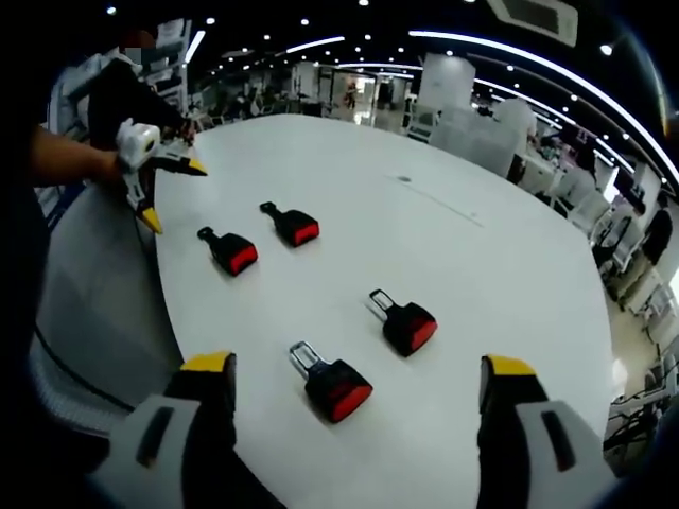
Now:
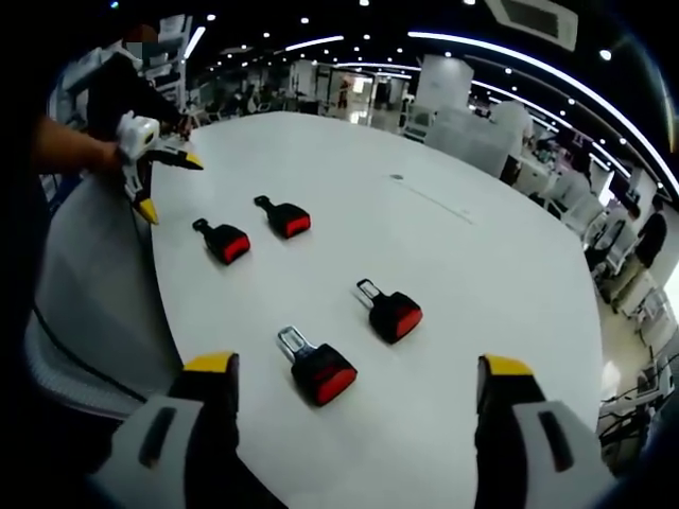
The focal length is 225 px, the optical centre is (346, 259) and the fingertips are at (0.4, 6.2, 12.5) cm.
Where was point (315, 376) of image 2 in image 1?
[330, 393]
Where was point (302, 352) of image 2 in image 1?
[316, 368]
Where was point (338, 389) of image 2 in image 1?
[354, 406]
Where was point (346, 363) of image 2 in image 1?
[361, 379]
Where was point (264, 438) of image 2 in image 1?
[271, 446]
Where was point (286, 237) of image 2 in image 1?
[295, 245]
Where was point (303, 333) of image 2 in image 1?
[316, 348]
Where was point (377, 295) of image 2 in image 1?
[390, 306]
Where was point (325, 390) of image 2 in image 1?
[340, 408]
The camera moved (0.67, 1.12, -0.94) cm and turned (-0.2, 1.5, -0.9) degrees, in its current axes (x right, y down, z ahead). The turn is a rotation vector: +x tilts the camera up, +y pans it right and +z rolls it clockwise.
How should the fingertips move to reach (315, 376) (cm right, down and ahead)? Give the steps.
Same point in image 1: (330, 393)
Lens distortion: too large to triangulate
Depth ≈ 17.5 cm
Right of the camera ≈ -2.7 cm
Down from the camera ≈ 10.1 cm
From the fingertips = (right, down, depth) - fingertips = (-2.7, 10.1, 17.5) - (0.4, 6.2, 12.5) = (-3.1, 3.9, 5.0) cm
Between the fingers? no
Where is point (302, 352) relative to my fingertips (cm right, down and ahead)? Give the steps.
Same point in image 1: (316, 368)
Lens distortion: too large to triangulate
Depth ≈ 21.0 cm
Right of the camera ≈ -4.4 cm
Down from the camera ≈ 9.4 cm
From the fingertips = (right, down, depth) - fingertips = (-4.4, 9.4, 21.0) - (0.4, 6.2, 12.5) = (-4.8, 3.2, 8.5) cm
Between the fingers? no
